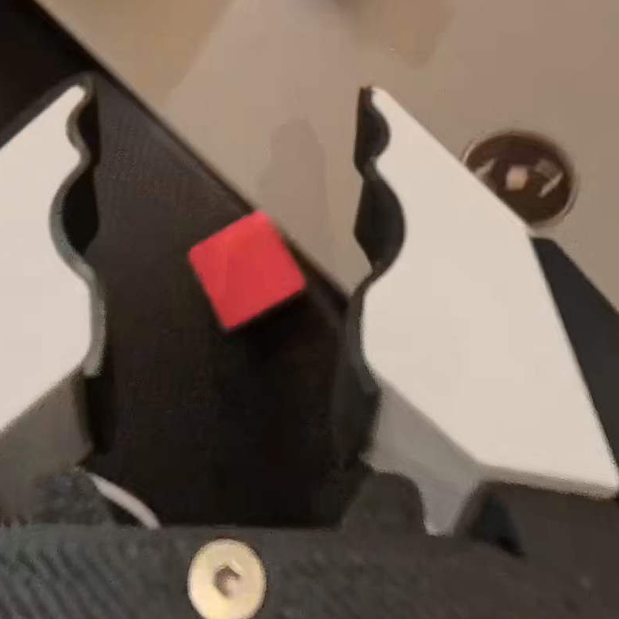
**Question:** Depth estimate for pixel (132, 305), please.
**Answer:** 211 mm

**Question:** Estimate the distance from the camera to pixel (512, 201).
**Answer:** 203 mm

**Question:** Pixel (268, 467) closer than 100 mm to the lens?
**Answer:** nope

**Question:** Depth-wise, pixel (439, 35) or pixel (382, 310): which comes first?
**Answer:** pixel (382, 310)

**Question:** Estimate, in the real 3D scene, the distance from pixel (439, 35) to pixel (132, 305).
**Answer:** 139 mm

